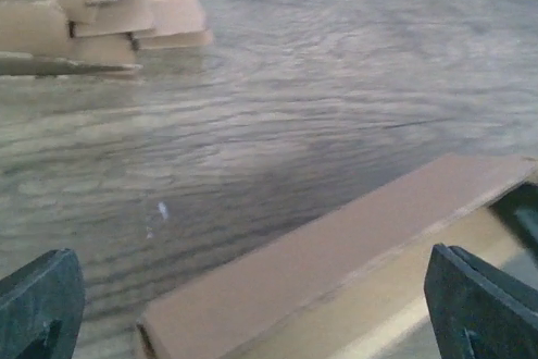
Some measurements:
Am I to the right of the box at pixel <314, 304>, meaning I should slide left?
No
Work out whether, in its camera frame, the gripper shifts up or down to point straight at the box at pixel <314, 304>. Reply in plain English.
Nudge it down.
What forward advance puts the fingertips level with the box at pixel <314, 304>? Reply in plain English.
32 millimeters along the approach axis.
